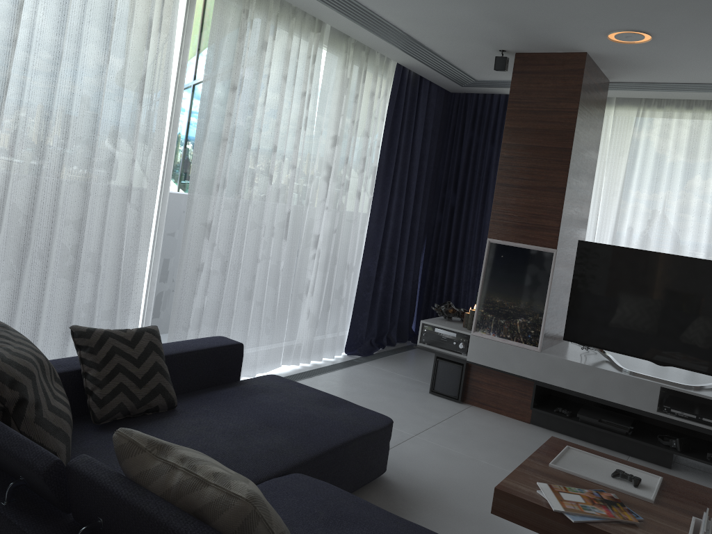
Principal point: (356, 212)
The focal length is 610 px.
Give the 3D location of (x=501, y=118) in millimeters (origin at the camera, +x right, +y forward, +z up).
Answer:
(1399, 5899, 899)

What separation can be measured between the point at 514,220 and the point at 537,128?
0.65m

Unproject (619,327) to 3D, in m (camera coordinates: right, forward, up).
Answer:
(1.74, 4.06, -0.76)

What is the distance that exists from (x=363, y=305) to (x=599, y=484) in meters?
3.05

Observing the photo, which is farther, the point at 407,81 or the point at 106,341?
the point at 407,81

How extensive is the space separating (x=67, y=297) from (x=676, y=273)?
3581 mm

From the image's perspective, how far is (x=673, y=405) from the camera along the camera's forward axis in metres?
3.75

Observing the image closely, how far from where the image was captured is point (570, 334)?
423 centimetres

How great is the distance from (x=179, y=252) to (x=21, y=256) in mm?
1131

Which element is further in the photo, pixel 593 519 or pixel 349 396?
pixel 349 396

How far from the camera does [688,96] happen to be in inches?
195

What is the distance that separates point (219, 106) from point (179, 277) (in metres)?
1.05

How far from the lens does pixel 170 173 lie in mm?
3625

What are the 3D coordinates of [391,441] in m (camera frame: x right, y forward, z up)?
(0.21, 3.52, -1.31)

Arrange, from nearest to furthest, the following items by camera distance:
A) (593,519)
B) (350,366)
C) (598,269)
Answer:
(593,519) < (598,269) < (350,366)

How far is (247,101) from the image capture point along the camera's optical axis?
12.8 feet

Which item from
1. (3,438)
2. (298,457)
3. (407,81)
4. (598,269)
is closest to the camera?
(3,438)

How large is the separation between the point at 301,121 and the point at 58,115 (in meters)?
1.71

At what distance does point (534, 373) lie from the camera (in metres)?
4.14

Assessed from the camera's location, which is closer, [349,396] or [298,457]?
[298,457]

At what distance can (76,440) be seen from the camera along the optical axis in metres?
2.25

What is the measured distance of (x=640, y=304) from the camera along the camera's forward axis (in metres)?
4.00

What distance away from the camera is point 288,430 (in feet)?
8.61
